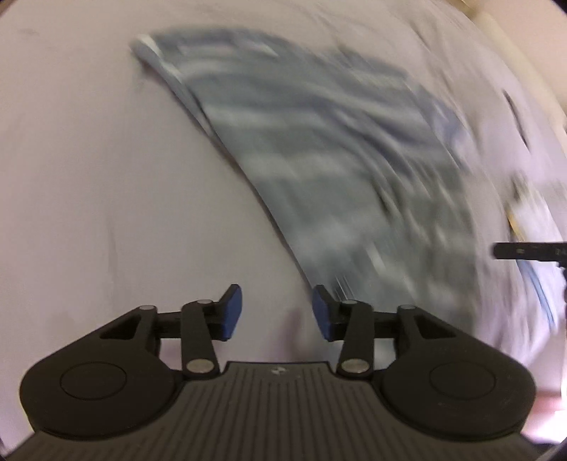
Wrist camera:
How far back from the lens is the surface at [492, 133]? Answer in a sentence.
The surface at [492, 133] lies at roughly 42.5 cm from the camera.
In the actual world, the surface at [384, 99] is how far from the surface at [243, 236]? Answer in a sentence.
The surface at [384, 99] and the surface at [243, 236] sit about 30.1 cm from each other.
what is distance of the surface at [173, 256] to the camera
Answer in a sentence.
From the look of it, the surface at [173, 256] is 18.1 cm from the camera.
i need the depth for the surface at [260, 102]
Answer in a sentence.
The surface at [260, 102] has a depth from the camera of 25.1 cm.
